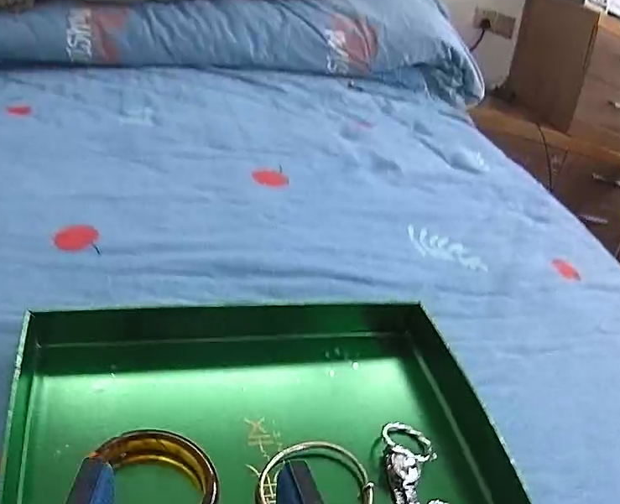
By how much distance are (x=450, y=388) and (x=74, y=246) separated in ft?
1.119

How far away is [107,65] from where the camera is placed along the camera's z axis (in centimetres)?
96.4

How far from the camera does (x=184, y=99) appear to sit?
82.5 cm

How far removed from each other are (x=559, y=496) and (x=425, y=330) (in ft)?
0.539

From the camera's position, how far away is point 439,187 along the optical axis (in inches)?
28.43

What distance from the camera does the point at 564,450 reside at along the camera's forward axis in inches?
13.79

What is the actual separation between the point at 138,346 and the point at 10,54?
88.8cm

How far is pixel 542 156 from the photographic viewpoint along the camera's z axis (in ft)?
4.904

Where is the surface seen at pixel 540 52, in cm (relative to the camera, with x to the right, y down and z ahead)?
(82.7, -70.7, 158.6)

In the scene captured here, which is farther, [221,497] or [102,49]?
[102,49]

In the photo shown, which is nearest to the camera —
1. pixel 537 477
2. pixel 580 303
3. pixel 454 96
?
pixel 537 477

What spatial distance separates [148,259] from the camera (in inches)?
17.21

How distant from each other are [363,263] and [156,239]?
0.652ft

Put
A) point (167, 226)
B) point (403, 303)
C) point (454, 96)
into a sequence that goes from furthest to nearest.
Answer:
point (454, 96) → point (167, 226) → point (403, 303)

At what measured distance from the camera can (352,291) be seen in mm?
460

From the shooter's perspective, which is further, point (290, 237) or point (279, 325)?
point (290, 237)

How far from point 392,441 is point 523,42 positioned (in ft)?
5.868

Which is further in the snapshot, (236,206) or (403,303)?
(236,206)

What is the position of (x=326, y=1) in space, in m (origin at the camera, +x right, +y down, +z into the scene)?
(0.065, -0.579, 1.100)

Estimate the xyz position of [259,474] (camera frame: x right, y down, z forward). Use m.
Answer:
(-0.026, 0.130, 0.283)

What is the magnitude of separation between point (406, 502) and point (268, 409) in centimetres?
10.9

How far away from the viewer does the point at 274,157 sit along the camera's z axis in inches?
26.88

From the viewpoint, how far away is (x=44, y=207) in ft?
1.590
